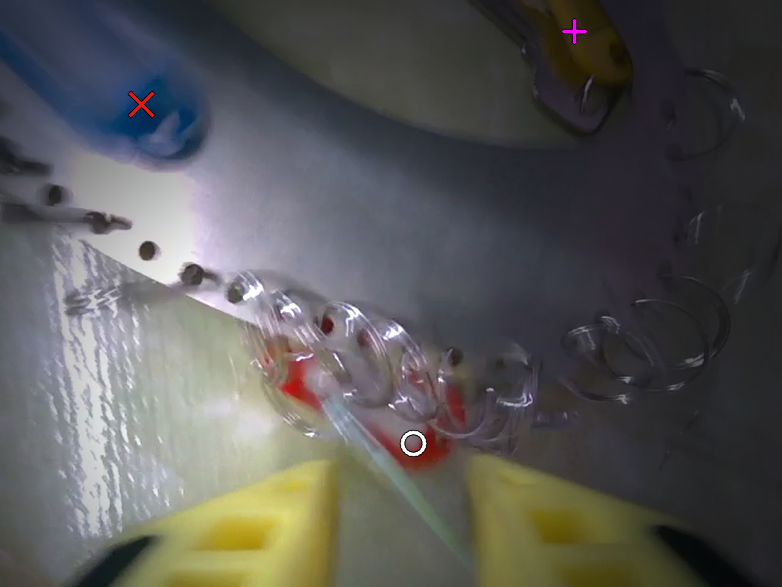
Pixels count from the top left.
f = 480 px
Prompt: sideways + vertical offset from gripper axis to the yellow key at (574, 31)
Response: Just 2 inches right and 3 inches up.

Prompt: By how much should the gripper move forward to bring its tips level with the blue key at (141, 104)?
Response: That'd be 1 inch.

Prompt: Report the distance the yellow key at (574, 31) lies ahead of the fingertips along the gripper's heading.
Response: Estimated 2 inches.

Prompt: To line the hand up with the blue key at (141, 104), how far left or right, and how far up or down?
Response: The move is 2 inches left and 3 inches up.

